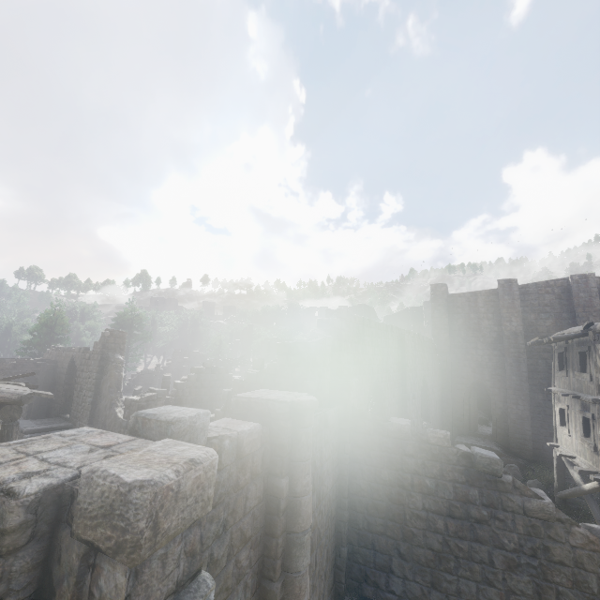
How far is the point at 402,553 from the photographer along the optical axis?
8945 mm

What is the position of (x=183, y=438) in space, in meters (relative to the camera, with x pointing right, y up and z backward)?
(-1.40, -1.66, -3.60)

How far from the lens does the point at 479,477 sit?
340 inches

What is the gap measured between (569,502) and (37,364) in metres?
34.2

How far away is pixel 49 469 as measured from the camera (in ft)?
7.81

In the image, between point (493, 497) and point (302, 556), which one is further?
point (493, 497)

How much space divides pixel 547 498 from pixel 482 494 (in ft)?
5.19

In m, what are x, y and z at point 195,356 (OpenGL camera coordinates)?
(-13.83, -7.50, -39.69)

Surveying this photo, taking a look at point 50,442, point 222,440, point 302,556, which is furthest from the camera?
point 302,556

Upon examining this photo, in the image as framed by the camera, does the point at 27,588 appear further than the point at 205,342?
No

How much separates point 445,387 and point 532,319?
26.6 ft

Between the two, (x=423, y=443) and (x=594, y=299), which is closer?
(x=423, y=443)

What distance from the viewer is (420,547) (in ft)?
28.9

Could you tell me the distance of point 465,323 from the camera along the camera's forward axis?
24.7 metres

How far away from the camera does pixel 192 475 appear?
2.31m

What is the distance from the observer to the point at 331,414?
8898mm

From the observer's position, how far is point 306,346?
913 centimetres

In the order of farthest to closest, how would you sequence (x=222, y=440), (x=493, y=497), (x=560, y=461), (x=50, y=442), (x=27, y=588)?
1. (x=560, y=461)
2. (x=493, y=497)
3. (x=222, y=440)
4. (x=50, y=442)
5. (x=27, y=588)

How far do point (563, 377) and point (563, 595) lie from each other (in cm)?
1055

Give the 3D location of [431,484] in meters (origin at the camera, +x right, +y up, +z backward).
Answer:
(3.97, -5.55, -9.04)

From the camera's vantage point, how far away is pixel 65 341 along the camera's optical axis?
31734 millimetres

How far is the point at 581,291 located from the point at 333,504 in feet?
74.5

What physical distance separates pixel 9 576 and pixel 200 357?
1592 inches
